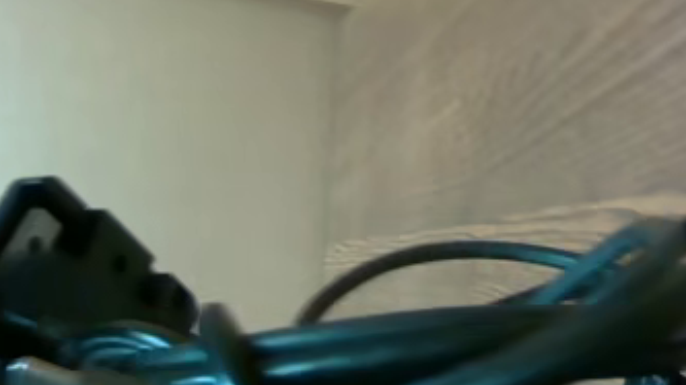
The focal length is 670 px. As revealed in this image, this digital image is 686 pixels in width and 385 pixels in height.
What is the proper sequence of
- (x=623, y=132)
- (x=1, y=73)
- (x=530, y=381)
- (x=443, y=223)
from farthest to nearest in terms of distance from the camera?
(x=1, y=73)
(x=443, y=223)
(x=623, y=132)
(x=530, y=381)

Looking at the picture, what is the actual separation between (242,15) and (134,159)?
0.984ft

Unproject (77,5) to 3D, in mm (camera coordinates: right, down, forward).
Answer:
(-432, -304, 1041)

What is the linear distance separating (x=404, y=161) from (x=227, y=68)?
448mm

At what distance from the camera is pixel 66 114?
1.01 m

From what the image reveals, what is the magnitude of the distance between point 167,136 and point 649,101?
2.614ft

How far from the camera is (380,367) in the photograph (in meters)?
0.09

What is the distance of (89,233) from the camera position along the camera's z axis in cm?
19.1

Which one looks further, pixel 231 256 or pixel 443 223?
pixel 231 256

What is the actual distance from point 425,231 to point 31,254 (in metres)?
0.53

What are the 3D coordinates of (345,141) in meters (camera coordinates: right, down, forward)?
(0.002, -0.079, 1.013)

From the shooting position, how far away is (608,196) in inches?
16.52

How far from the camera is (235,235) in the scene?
1.05 m

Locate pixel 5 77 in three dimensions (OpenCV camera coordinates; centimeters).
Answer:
(-53.0, -18.0, 100.2)

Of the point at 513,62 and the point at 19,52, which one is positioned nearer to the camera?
the point at 513,62

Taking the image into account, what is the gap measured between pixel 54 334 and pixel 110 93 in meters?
0.96

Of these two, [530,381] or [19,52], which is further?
[19,52]

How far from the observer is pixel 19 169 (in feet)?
3.23

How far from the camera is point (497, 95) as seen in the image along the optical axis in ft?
1.86

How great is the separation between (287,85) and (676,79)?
2.594 ft

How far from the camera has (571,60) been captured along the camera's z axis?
469mm

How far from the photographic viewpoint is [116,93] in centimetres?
103.7

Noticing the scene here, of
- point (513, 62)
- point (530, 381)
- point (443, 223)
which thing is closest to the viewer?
point (530, 381)
